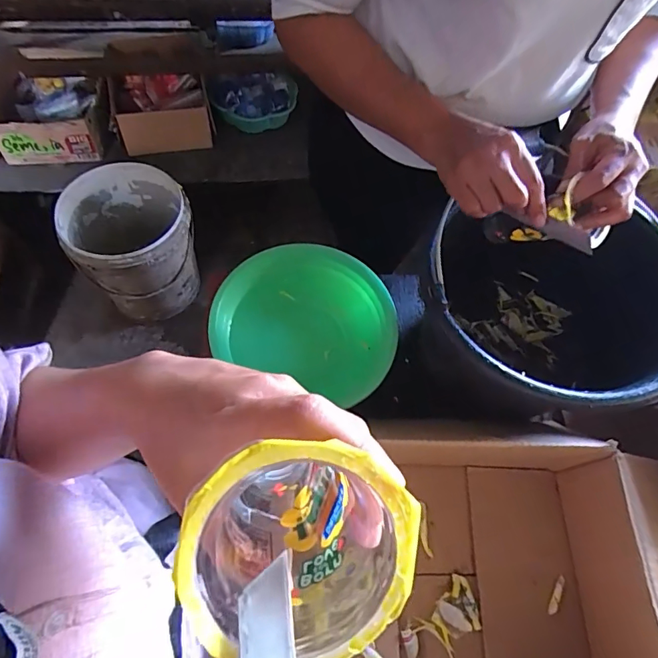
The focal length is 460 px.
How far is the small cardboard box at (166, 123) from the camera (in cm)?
126.9
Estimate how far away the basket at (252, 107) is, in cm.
132.2
